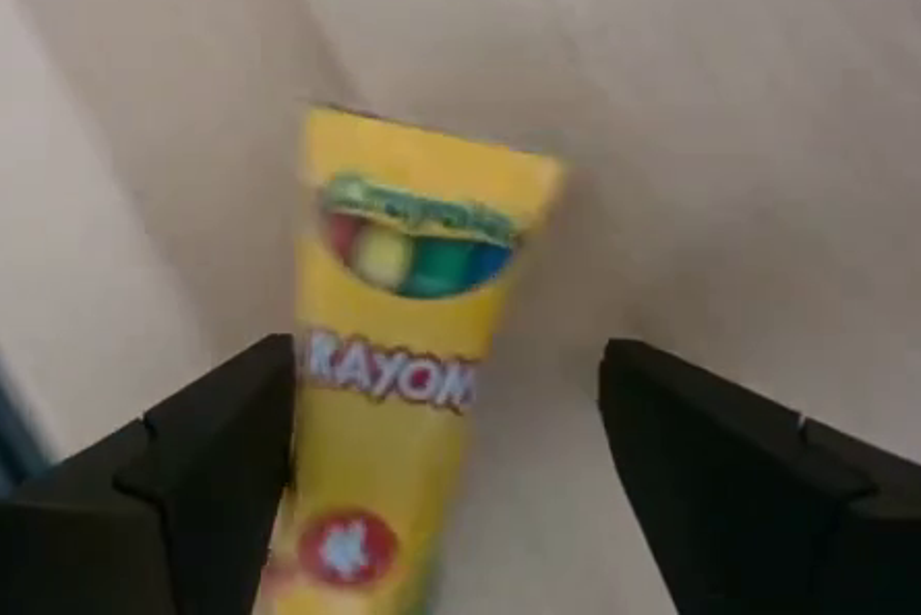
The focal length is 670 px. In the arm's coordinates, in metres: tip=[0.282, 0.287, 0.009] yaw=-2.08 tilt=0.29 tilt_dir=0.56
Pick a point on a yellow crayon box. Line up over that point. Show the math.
Yellow crayon box: pixel (408, 357)
Going straight down, the gripper lands at: (444, 357)
Offset right in the picture ≈ -0.002 m
Offset up in the picture ≈ 0.007 m
Picture right, in the arm's axes = (cos(yaw), sin(yaw)) = (cos(-2.08), sin(-2.08)) = (-0.487, -0.873)
Picture up, in the arm's axes = (-sin(yaw), cos(yaw)) = (0.873, -0.487)
Move = offset right × picture right + offset up × picture up = -0.002 × (-0.487, -0.873) + 0.007 × (0.873, -0.487) = (0.007, -0.002) m
Target = tip + move = (0.282, 0.287) + (0.007, -0.002) = (0.289, 0.285) m
Distance to move = √(0.007² + (-0.002)²) = 0.007 m
Lined up already (within 0.02 m)? 0.007 < 0.02, so yes
